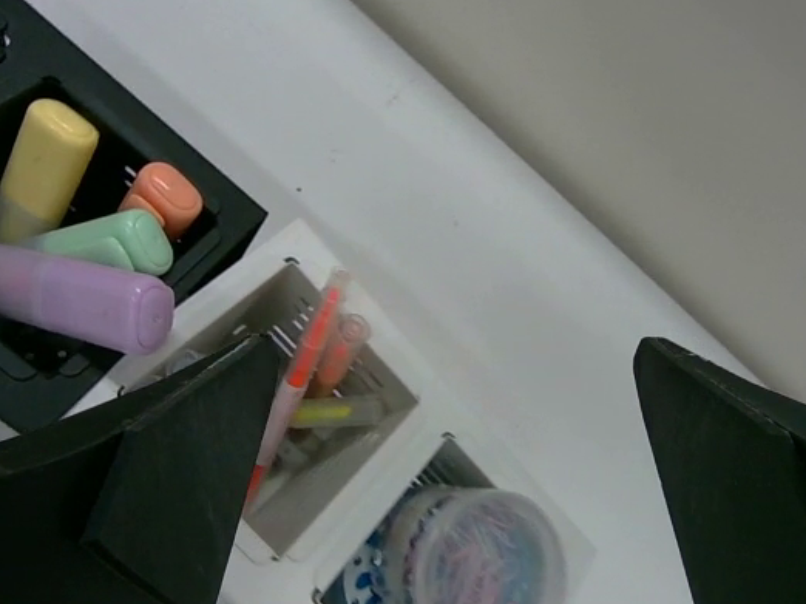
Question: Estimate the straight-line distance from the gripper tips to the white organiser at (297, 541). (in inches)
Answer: approx 4.0 inches

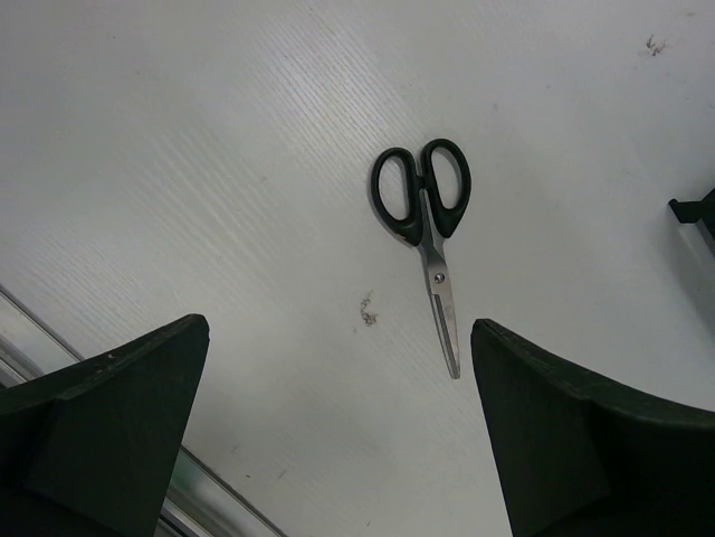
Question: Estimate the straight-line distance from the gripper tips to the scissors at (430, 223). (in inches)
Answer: approx 5.8 inches

